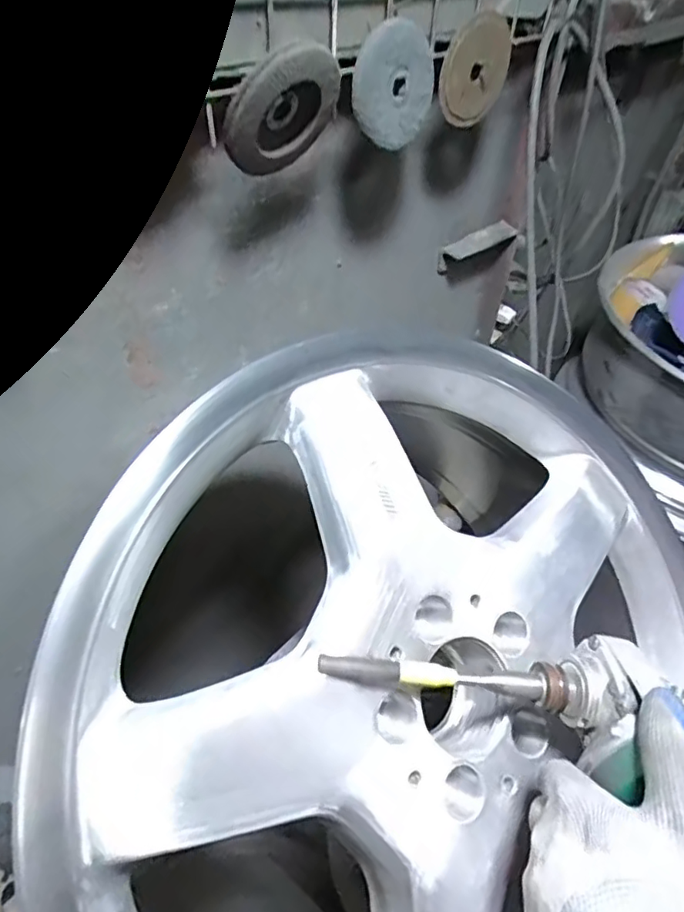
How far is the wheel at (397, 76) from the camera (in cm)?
44.8
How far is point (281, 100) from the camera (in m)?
0.386
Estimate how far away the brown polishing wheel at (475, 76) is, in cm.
50.8
